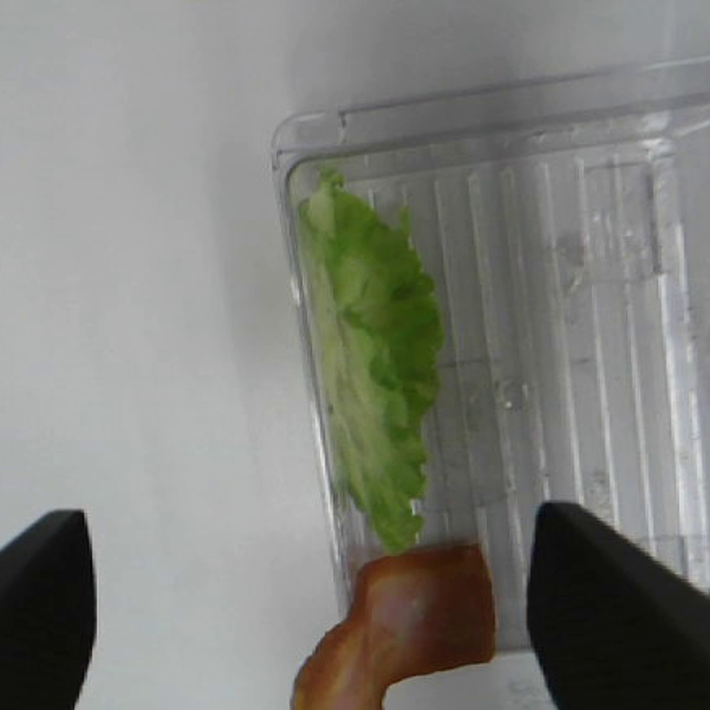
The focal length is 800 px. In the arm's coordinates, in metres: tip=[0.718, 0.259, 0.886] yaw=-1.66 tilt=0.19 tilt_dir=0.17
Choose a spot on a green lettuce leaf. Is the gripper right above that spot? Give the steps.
Green lettuce leaf: pixel (379, 335)
Where the gripper would land: (320, 399)
Error right in the picture ~ 0.014 m
Error up in the picture ~ 0.023 m
Picture right, in the arm's axes = (cos(yaw), sin(yaw)) = (cos(-1.66), sin(-1.66)) = (-0.089, -0.996)
Picture up, in the arm's axes = (-sin(yaw), cos(yaw)) = (0.996, -0.089)
Move = error right * picture right + error up * picture up = 0.014 * (-0.089, -0.996) + 0.023 * (0.996, -0.089) = (0.022, -0.016) m
Goal = tip + move = (0.718, 0.259) + (0.022, -0.016) = (0.740, 0.243) m
Distance to move = sqrt(0.022**2 + (-0.016)**2) = 0.027 m
Lined up (within 0.02 m)? 0.027 >= 0.02, so no
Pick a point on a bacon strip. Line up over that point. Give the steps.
Bacon strip: pixel (421, 615)
Where the gripper would land: (320, 399)
Error right in the picture ~ 0.037 m
Error up in the picture ~ -0.084 m
Picture right, in the arm's axes = (cos(yaw), sin(yaw)) = (cos(-1.66), sin(-1.66)) = (-0.089, -0.996)
Picture up, in the arm's axes = (-sin(yaw), cos(yaw)) = (0.996, -0.089)
Move = error right * picture right + error up * picture up = 0.037 * (-0.089, -0.996) + (-0.084) * (0.996, -0.089) = (-0.087, -0.029) m
Goal = tip + move = (0.718, 0.259) + (-0.087, -0.029) = (0.631, 0.230) m
Distance to move = sqrt((-0.087)**2 + (-0.029)**2) = 0.092 m
Lined up to begin with (within 0.02 m)? 0.092 >= 0.02, so no
